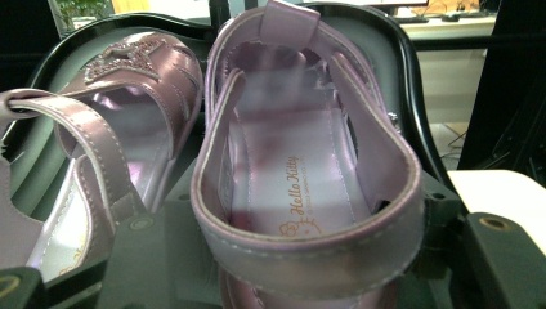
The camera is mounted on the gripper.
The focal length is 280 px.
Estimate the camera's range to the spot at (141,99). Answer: ~16.6 cm
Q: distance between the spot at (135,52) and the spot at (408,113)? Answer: ~16.3 cm
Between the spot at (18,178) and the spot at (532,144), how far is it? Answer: ~123.3 cm
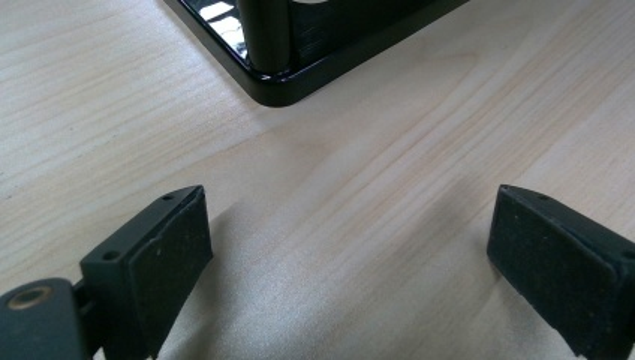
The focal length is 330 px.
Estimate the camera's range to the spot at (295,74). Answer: ~11.7 cm
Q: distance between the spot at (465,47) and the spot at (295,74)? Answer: ~8.0 cm
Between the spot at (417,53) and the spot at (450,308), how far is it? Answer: ~10.3 cm
